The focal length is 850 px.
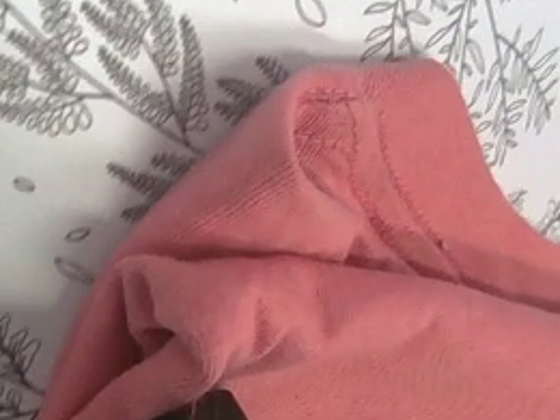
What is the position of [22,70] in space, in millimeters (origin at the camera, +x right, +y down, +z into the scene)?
(-34, -18, 111)

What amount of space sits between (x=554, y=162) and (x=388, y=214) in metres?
0.064

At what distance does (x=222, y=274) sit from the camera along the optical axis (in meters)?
0.129

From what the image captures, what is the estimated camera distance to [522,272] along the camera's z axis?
0.662 feet

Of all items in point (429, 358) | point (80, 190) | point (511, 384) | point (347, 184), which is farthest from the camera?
point (511, 384)

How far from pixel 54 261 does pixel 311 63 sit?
54 millimetres

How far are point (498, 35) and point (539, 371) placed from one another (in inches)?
3.21

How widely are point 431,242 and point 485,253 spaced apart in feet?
0.065

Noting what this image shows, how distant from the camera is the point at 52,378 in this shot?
0.130 meters

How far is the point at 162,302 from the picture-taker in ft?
0.406

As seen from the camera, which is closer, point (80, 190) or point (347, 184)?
point (80, 190)

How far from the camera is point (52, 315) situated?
0.416 feet

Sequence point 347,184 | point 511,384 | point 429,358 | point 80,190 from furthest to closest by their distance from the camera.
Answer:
1. point 511,384
2. point 429,358
3. point 347,184
4. point 80,190

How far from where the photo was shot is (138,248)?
0.128m

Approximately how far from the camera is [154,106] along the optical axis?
4.99 inches

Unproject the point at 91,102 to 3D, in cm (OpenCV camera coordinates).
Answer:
(-2.7, -1.5, 11.9)

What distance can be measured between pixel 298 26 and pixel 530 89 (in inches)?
2.83

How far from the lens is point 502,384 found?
198 millimetres

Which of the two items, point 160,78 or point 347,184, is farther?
point 347,184

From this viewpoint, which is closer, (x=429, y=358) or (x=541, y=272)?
(x=429, y=358)

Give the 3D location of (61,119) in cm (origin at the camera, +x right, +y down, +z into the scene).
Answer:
(-3.0, -1.2, 11.7)

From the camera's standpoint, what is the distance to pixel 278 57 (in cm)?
14.0

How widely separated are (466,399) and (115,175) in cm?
10.5
